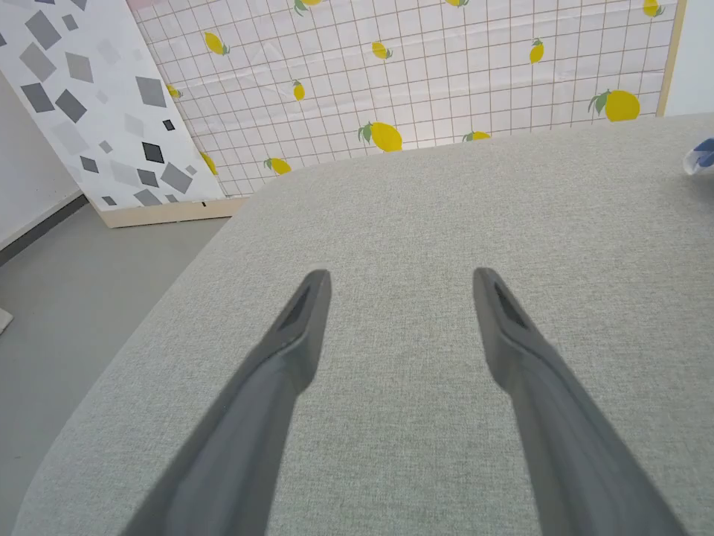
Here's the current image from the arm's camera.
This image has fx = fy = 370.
Q1. Tell me how far into the scene the spot at <675, 164> sits, measured from the camera. [centimeters]
A1. 29.5 cm, roughly.

Q2. How far does the camera sit from the spot at <353, 114>? [centimeters]
A2. About 95.2 cm.

Q3. Has the spot at <472, 191> got more than 20 cm of space between it and the camera?
A3. Yes.

Q4. what depth is the spot at <335, 83> at
[centimeters]
A4. 91.0 cm from the camera.

Q5. Based on this photo, what's the distance between the spot at <353, 114> and the spot at <453, 113>? [centimeters]
A5. 26.0 cm or so.

Q6. how far away is the spot at <453, 113> from the camera in this shot
[centimeters]
A6. About 89.7 cm from the camera.

Q7. How much farther away does the spot at <318, 205> sit than the spot at <437, 439>? [centimeters]
A7. Roughly 22.1 cm.

Q8. Estimate the real-world distance between the spot at <437, 439> and the spot at <318, 205>. [centimeters]
A8. Around 28.7 cm, point to point.

